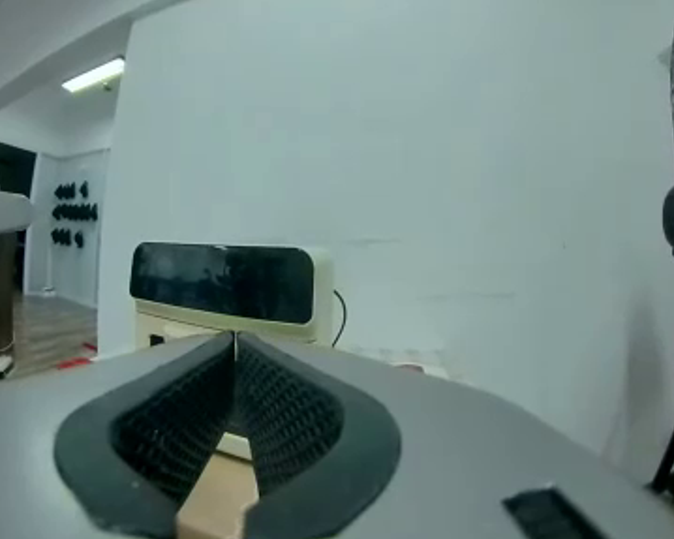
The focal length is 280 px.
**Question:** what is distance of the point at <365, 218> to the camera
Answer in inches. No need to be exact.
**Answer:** 31 inches.

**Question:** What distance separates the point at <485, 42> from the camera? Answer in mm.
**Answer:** 699 millimetres.

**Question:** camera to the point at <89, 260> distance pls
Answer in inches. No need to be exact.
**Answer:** 118 inches.

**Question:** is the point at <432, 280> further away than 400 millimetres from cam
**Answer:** Yes.

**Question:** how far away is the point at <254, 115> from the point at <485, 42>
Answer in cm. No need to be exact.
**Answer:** 77 centimetres.

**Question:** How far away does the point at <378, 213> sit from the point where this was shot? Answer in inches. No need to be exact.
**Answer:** 31 inches.

